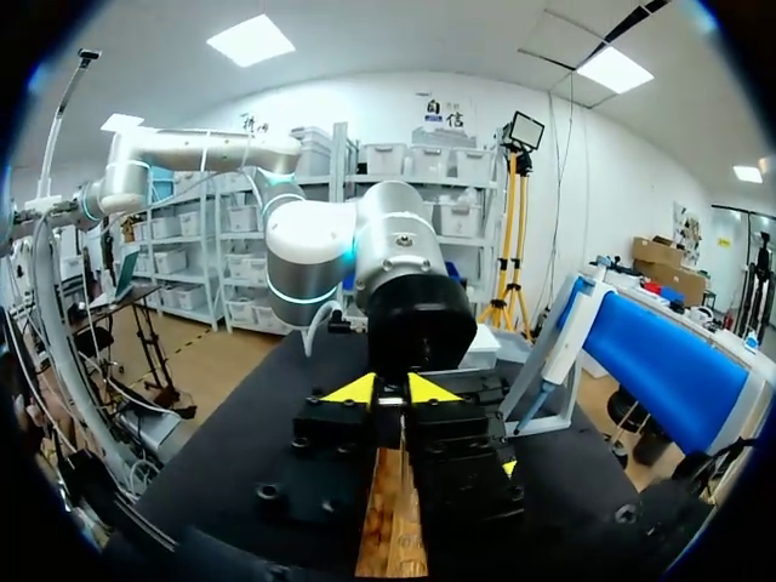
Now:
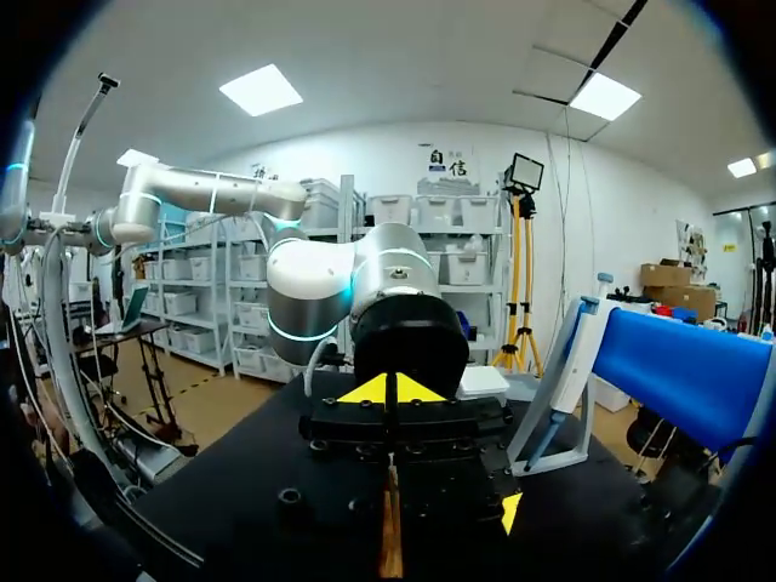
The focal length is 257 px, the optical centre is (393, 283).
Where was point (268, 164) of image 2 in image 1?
[257, 112]
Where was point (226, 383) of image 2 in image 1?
[219, 339]
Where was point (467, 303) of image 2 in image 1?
[457, 255]
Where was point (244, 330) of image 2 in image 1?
[235, 282]
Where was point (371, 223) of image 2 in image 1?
[364, 171]
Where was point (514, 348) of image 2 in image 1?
[503, 303]
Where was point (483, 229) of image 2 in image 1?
[477, 182]
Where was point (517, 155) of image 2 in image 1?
[517, 113]
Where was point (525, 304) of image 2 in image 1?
[516, 261]
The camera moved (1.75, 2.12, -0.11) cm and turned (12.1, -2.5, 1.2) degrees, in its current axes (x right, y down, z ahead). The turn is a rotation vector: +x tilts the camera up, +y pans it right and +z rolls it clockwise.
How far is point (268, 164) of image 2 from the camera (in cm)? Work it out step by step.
In image 1: (257, 112)
Lens distortion: too large to triangulate
Depth ≈ 248.9 cm
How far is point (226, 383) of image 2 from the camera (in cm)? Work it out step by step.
In image 1: (219, 339)
Lens distortion: too large to triangulate
Depth ≈ 190.6 cm
